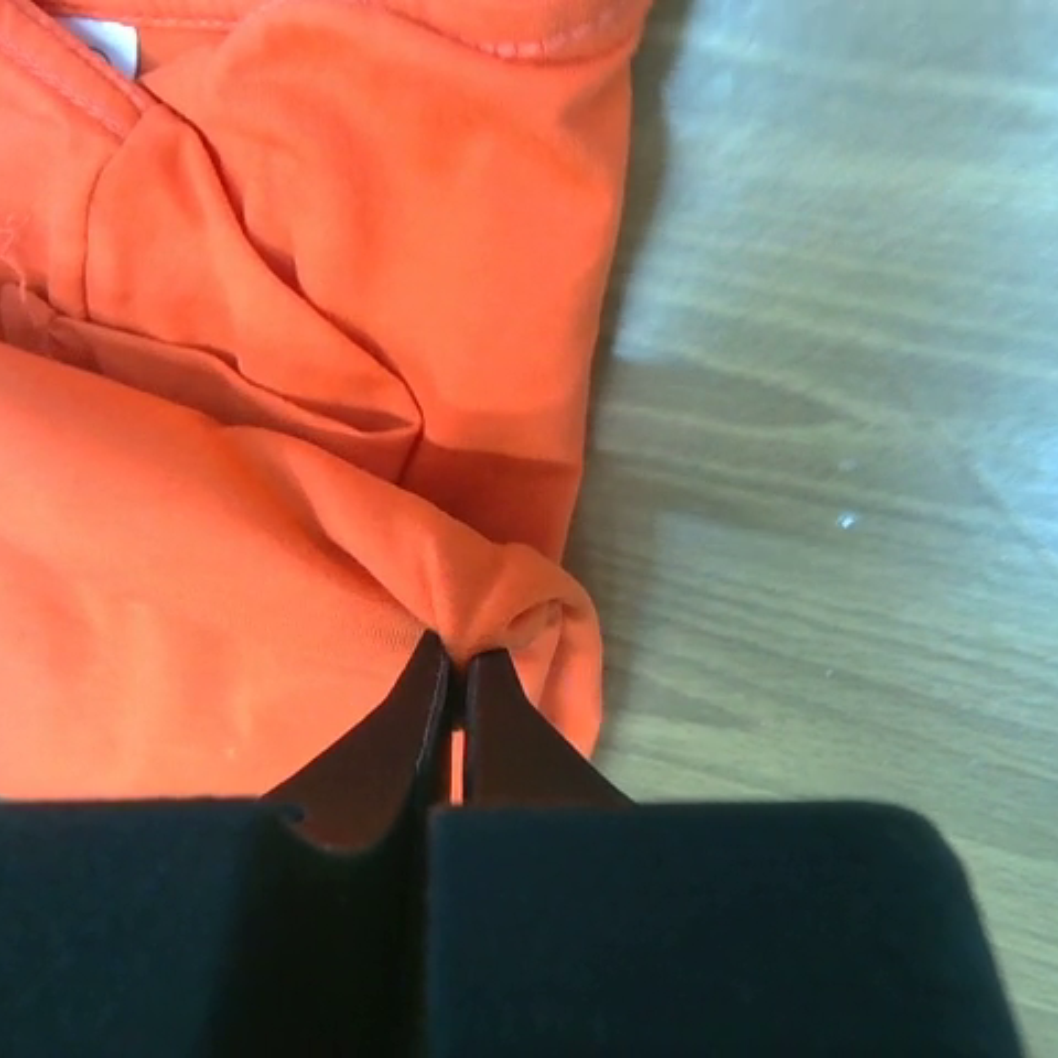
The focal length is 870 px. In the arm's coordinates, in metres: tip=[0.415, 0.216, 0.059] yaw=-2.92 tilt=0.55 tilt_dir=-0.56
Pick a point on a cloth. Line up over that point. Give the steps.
Cloth: at (188, 373)
Where the gripper would land: (534, 558)
Error right in the picture ≈ -0.078 m
Error up in the picture ≈ 0.032 m
Picture right, in the arm's axes = (cos(yaw), sin(yaw)) = (cos(-2.92), sin(-2.92)) = (-0.976, -0.220)
Picture up, in the arm's axes = (-sin(yaw), cos(yaw)) = (0.220, -0.976)
Move = error right × picture right + error up × picture up = -0.078 × (-0.976, -0.220) + 0.032 × (0.220, -0.976) = (0.083, -0.014) m
Target = tip + move = (0.415, 0.216) + (0.083, -0.014) = (0.498, 0.202) m
Distance to move = √(0.083² + (-0.014)²) = 0.084 m
Lined up before moving (within 0.02 m)? 0.084 ≥ 0.02, so no
